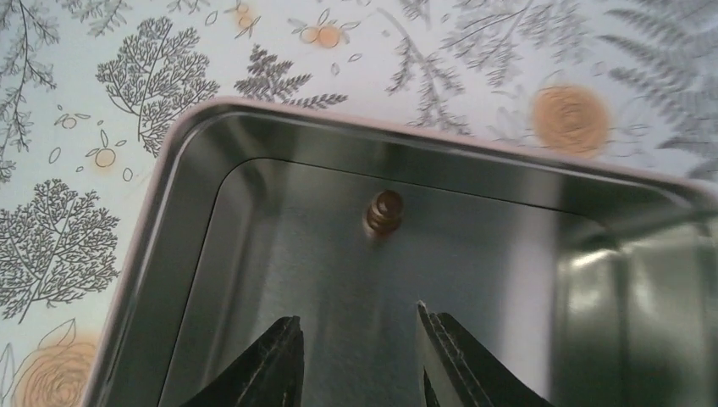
[request] How much do the fingers need to go left or right to get in line with the metal tray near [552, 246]? I need it in centimeters. A rough figure will do. Use signs: + is left.
[reply] -8
[request] Project the fingertip-to-metal tray vector onto the approach axis: how long is it? I need it in centimeters. A rough figure will do.
[reply] 7
